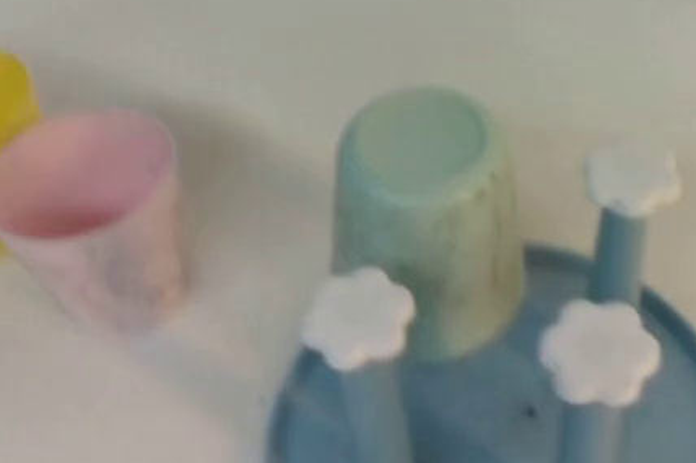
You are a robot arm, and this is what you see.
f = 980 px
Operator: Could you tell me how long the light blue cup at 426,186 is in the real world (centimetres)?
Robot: Maybe 10.2 cm.
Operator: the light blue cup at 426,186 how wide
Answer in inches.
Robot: Close to 2.5 in.
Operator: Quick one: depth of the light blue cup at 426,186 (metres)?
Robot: Roughly 0.312 m from the viewpoint.
